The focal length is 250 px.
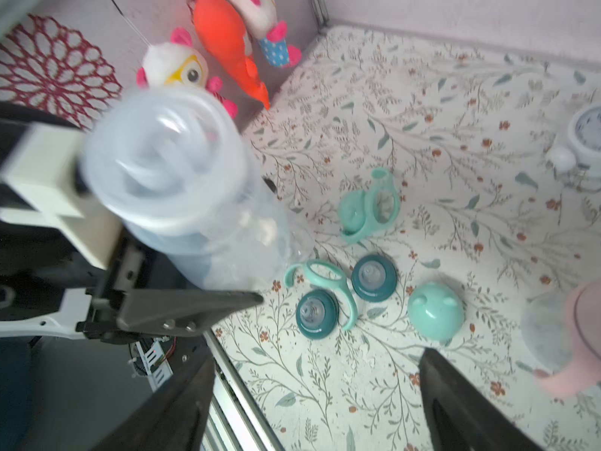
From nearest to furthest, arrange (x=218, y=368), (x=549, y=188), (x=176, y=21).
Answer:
(x=549, y=188)
(x=218, y=368)
(x=176, y=21)

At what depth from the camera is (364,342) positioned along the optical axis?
0.361 m

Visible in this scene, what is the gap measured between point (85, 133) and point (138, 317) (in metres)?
0.093

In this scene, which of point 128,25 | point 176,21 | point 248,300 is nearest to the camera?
point 248,300

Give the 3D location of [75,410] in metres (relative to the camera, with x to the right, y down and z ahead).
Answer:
(-0.438, 0.337, 0.530)

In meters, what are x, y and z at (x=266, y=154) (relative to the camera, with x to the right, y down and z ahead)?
(-0.076, -0.156, 0.594)

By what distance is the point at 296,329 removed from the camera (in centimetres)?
40.9

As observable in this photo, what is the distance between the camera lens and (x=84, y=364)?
56.8 cm

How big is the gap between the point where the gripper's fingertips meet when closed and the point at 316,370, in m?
0.317

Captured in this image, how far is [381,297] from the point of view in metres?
0.360

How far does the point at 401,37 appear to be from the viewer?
22.22 inches

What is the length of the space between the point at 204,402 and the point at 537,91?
1.921 ft

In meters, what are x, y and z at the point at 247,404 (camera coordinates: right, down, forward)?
(-0.079, 0.256, 0.398)

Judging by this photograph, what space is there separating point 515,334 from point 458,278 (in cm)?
8.4

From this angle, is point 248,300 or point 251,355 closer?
point 248,300

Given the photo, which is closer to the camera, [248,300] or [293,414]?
[248,300]

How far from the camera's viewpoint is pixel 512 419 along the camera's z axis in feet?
0.888

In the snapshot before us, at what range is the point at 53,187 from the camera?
0.109 meters

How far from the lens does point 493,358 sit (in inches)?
11.64

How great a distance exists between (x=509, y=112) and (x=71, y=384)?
3.177 ft

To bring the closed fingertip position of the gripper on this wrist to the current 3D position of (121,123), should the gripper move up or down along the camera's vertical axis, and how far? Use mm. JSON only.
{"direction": "up", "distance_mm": 91}

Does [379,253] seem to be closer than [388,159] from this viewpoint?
Yes

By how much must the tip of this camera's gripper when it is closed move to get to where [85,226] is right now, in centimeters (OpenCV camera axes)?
(-12.0, -4.8, 4.6)

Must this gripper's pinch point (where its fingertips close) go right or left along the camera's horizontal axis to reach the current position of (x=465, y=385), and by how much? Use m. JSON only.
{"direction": "right", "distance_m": 0.041}

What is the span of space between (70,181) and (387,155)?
1.472 feet

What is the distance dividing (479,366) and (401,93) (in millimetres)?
463

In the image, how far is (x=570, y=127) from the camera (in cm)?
31.0
